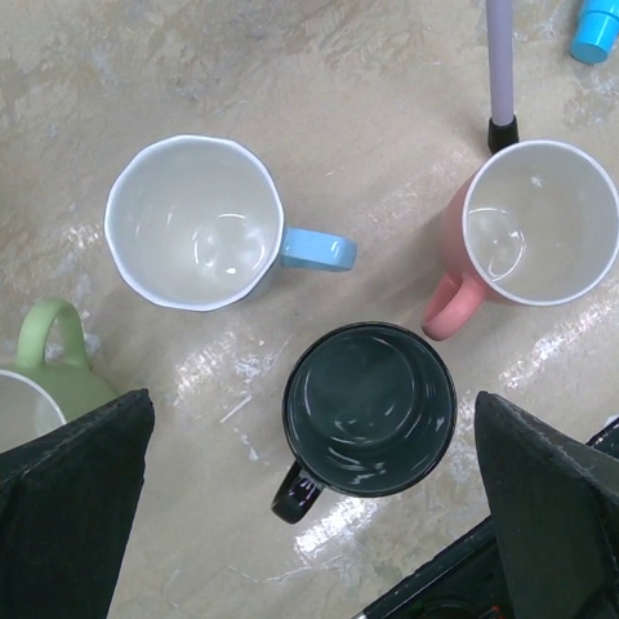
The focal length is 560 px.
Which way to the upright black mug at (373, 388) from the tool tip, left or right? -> Right.
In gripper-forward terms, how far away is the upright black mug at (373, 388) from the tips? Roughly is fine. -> 0.12 m.
